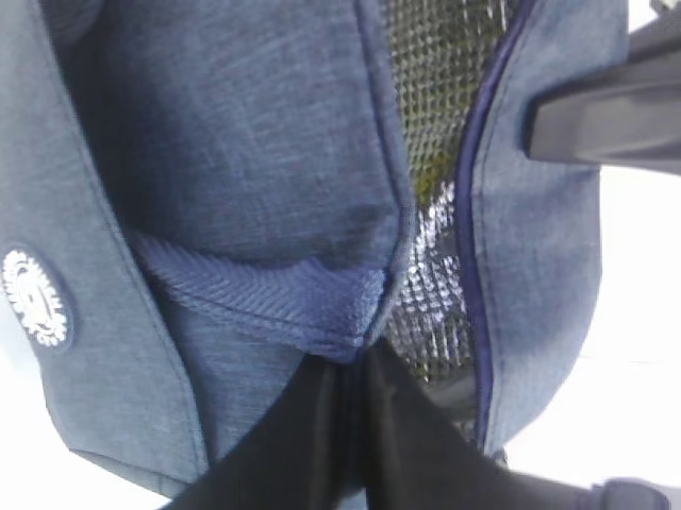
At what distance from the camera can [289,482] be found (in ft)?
0.219

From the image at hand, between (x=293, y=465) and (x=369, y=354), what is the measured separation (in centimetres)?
3.8

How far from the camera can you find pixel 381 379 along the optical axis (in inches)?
3.75

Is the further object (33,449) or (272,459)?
(33,449)

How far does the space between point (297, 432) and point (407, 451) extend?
1.7cm

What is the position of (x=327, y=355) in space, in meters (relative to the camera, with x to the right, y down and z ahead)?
(-0.003, 0.024, 0.107)

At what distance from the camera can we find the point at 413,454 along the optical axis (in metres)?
0.074

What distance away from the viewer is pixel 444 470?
0.070 m

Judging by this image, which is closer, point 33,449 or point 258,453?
point 258,453

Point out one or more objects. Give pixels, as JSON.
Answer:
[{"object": "ribbed herringbone handle", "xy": [267, 299]}, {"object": "small round white logo", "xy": [34, 299]}]

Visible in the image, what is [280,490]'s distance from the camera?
0.065 m

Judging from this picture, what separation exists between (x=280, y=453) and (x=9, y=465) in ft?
0.672

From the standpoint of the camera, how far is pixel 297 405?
0.088 metres

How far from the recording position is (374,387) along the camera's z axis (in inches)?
3.69

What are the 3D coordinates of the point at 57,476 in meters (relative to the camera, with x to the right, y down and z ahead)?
(-0.125, 0.106, 0.234)

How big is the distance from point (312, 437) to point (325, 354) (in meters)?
0.029

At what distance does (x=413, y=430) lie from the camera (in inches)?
3.16
